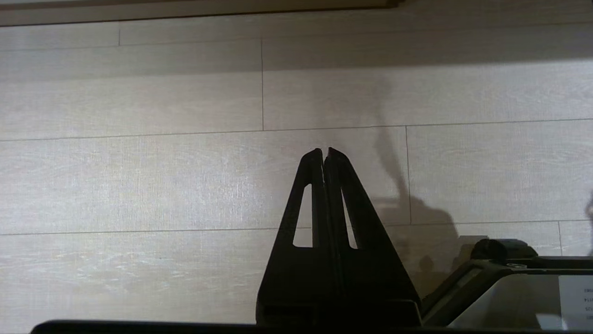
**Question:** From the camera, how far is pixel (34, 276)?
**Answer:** 61.6 cm

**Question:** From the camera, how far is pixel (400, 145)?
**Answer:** 60.0 cm

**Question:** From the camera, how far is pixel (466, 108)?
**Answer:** 59.9 cm

